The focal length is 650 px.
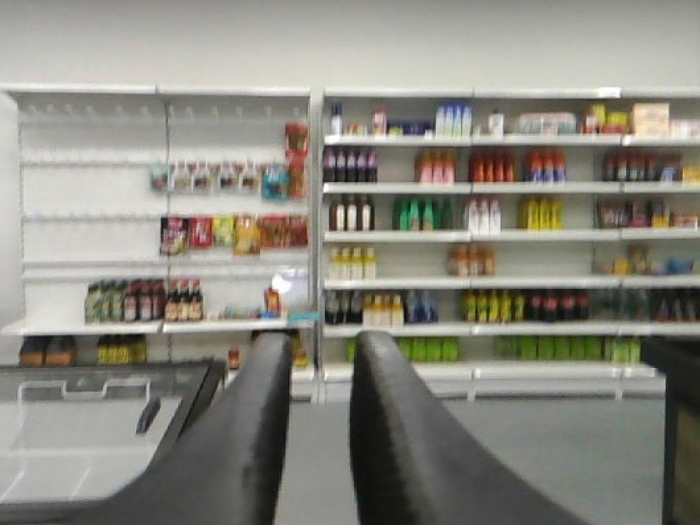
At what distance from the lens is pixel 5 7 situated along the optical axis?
406.6 cm

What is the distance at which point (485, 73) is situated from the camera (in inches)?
167.09

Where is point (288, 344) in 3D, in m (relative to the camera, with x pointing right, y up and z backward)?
(-0.011, -0.014, -0.115)

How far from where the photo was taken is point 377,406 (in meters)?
0.10

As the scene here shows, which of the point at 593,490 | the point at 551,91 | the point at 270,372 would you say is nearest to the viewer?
the point at 270,372

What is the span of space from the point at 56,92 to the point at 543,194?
3.10 metres

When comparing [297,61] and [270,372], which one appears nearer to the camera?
[270,372]

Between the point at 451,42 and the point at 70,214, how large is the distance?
8.806 ft

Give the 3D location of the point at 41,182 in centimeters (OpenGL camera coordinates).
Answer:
(-195.4, 50.6, -406.4)

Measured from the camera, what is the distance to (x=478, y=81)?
13.913ft

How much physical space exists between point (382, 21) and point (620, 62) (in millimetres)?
1595

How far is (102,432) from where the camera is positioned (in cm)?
131.8

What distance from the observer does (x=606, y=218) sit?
13.812 ft

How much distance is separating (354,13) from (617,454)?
298.2 centimetres

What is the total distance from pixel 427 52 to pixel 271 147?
1203 millimetres

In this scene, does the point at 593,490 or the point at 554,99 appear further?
the point at 554,99

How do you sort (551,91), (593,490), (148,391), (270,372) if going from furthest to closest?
(551,91) → (593,490) → (148,391) → (270,372)

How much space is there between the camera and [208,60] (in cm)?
414.8

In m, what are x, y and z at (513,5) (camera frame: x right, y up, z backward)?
(1.080, 1.703, -4.260)

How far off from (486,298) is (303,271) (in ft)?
3.83

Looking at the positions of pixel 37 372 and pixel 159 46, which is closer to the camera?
pixel 37 372

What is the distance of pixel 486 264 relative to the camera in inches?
163.22

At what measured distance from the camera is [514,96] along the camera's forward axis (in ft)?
13.08
